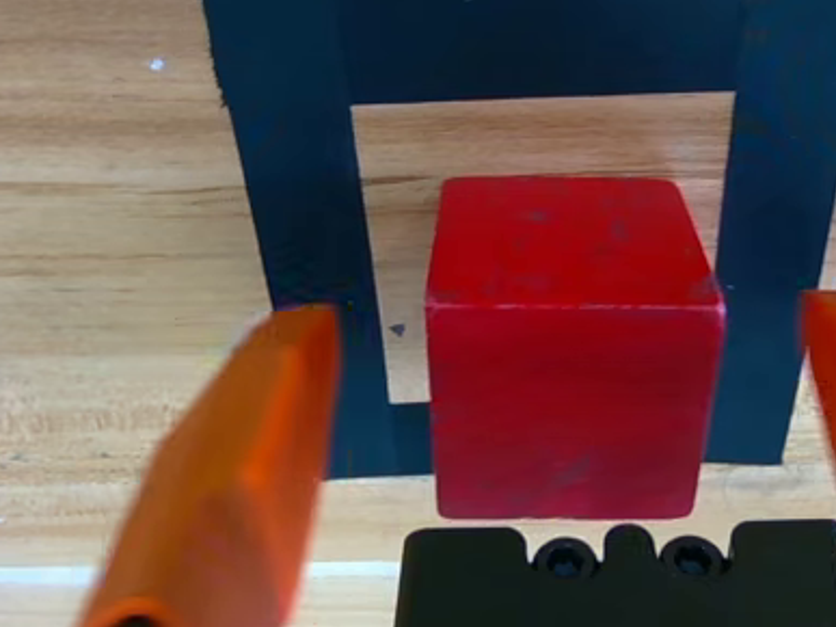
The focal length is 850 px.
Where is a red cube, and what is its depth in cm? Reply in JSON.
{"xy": [571, 299], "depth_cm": 10.7}
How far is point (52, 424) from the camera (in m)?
0.173
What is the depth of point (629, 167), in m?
0.144
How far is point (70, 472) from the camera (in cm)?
18.0
